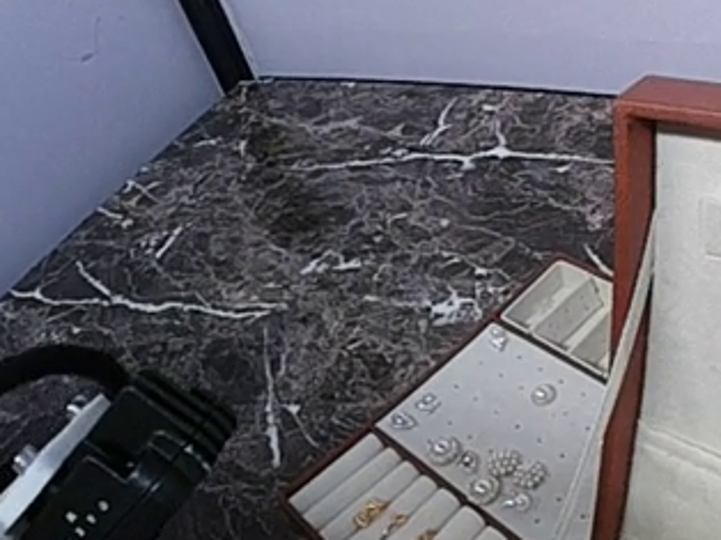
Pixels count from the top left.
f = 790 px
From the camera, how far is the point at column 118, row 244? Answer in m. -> About 0.658 metres
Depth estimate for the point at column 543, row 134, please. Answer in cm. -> About 58.9 centimetres
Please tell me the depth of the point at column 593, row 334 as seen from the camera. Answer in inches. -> About 15.8 inches
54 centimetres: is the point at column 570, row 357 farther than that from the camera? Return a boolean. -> False
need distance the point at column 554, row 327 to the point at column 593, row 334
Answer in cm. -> About 2.2 centimetres
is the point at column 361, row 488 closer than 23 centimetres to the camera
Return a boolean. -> False
